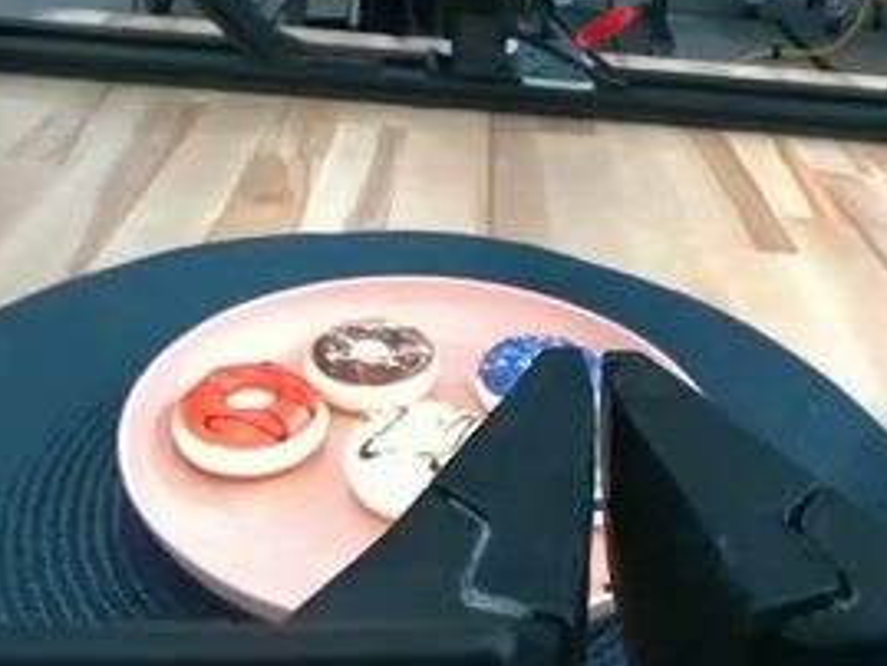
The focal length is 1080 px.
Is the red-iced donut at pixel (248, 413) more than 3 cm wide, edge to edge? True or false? true
